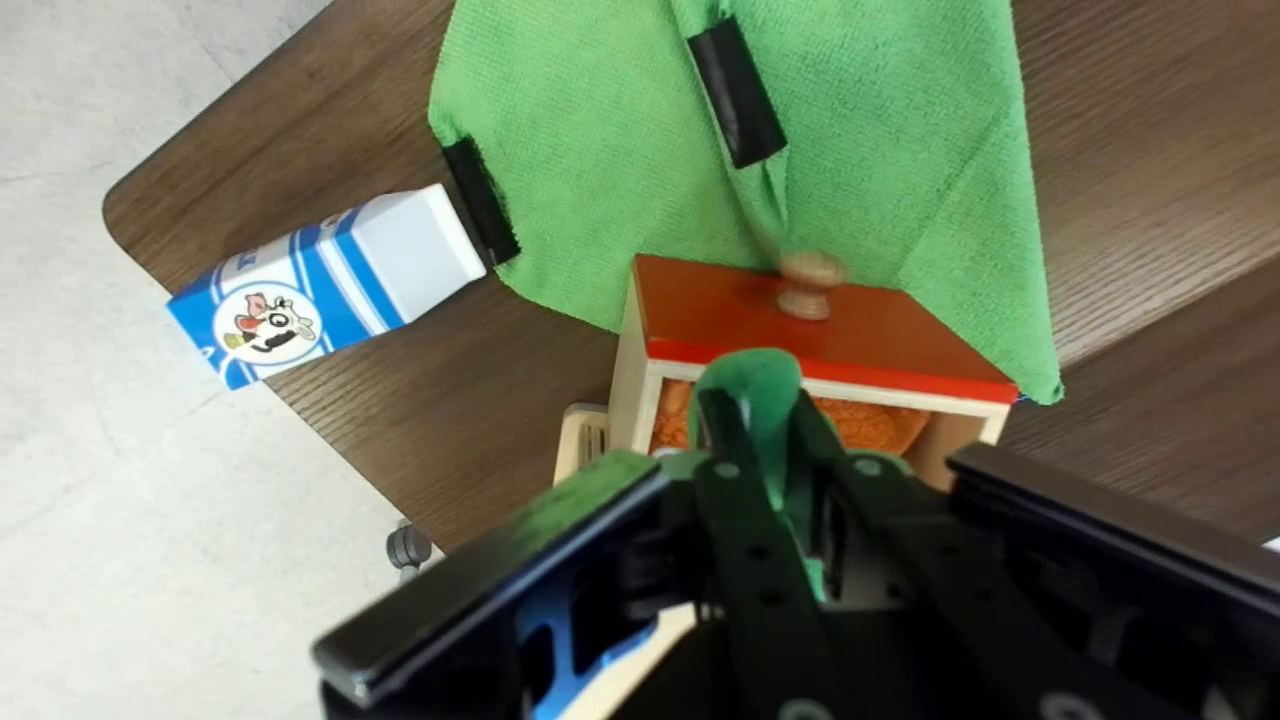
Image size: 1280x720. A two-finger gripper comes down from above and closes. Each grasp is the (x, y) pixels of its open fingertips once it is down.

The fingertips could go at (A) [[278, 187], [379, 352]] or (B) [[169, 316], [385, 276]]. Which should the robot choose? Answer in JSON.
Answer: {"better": "A", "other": "finger_hits_object"}

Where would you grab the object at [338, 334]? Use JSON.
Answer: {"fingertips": [[296, 194], [384, 338]]}

